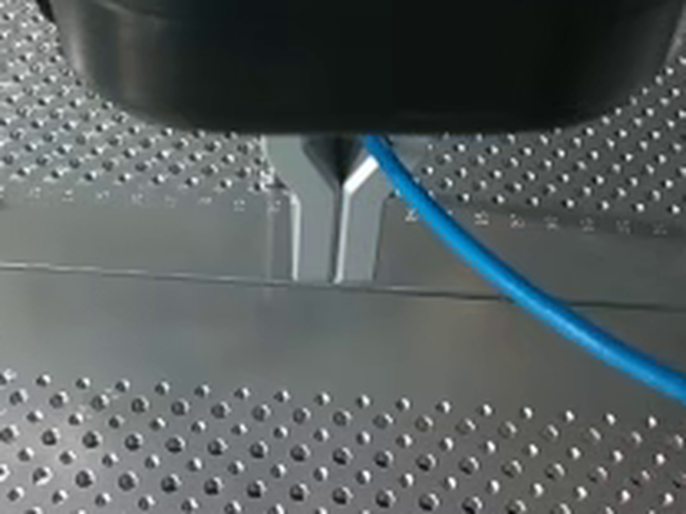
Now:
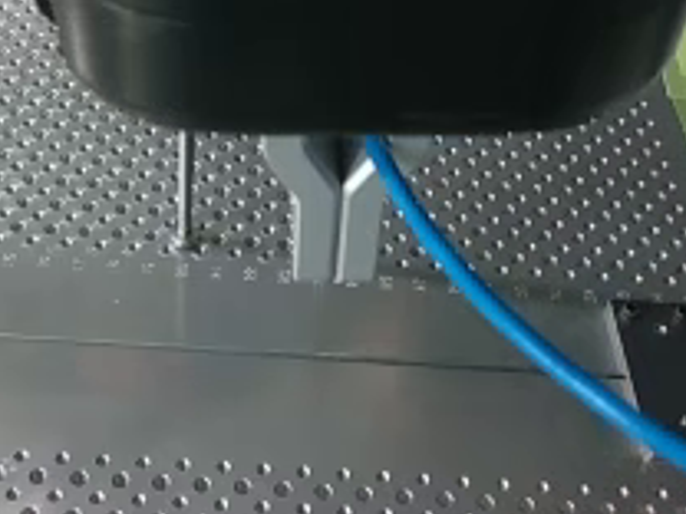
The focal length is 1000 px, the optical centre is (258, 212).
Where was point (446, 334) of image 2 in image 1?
[545, 269]
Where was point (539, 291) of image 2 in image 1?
[642, 226]
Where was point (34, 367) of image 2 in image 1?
[131, 300]
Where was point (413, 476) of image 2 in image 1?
[515, 409]
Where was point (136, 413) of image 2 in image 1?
[234, 346]
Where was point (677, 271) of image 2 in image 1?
out of view
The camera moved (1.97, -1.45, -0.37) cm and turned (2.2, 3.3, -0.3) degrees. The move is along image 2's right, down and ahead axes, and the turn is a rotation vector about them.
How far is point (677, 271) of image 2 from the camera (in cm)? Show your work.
Match in image 1: out of view, so can't triangulate
Depth ≈ 60.6 cm
